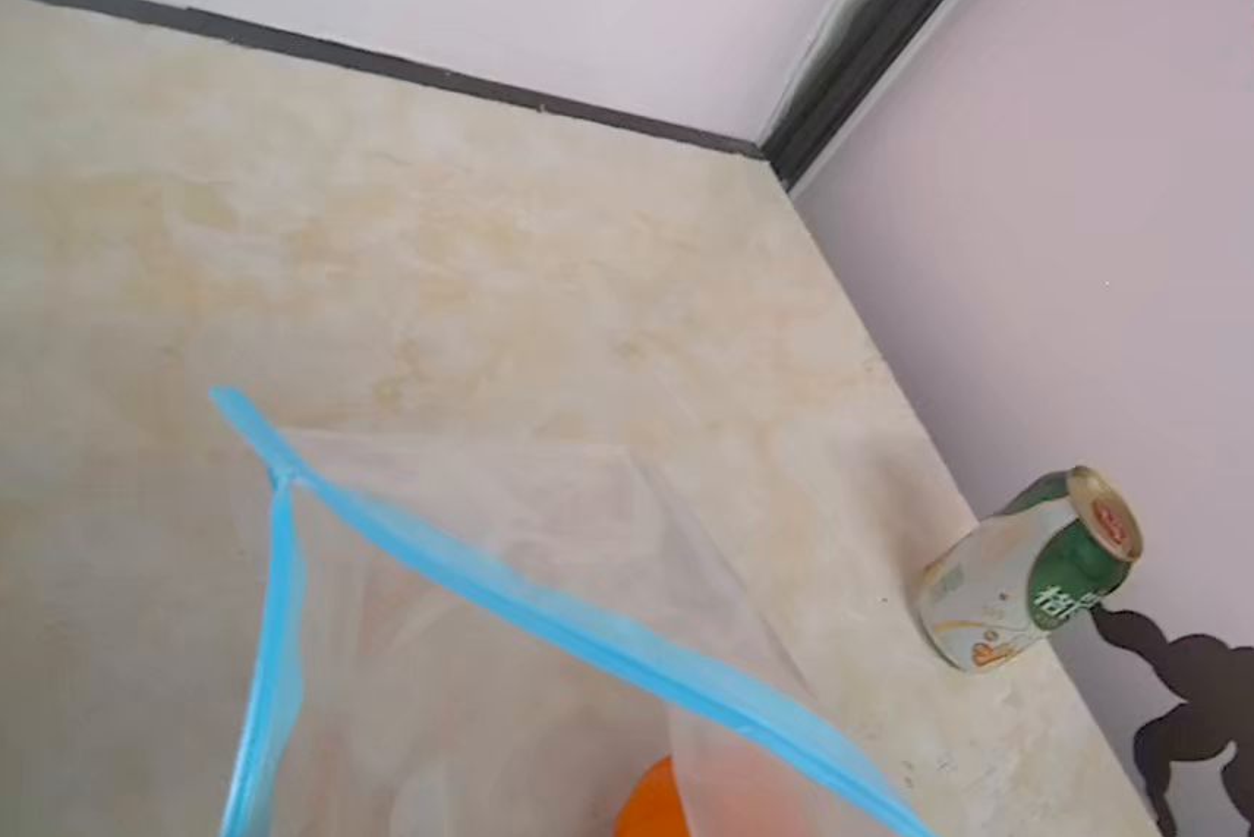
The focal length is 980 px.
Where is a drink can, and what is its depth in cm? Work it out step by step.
Location: (1055, 548)
Edges: (925, 633), (1125, 503)
Span in pixels = √((1125 − 925)² + (633 − 503)²) = 239 px
Actual span ≈ 12.3 cm
Depth = focal length × actual span / span in pixels = 980 × 12.3 / 239 = 50.4 cm
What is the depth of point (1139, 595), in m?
0.66
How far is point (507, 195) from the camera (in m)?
0.54
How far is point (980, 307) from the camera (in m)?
0.72
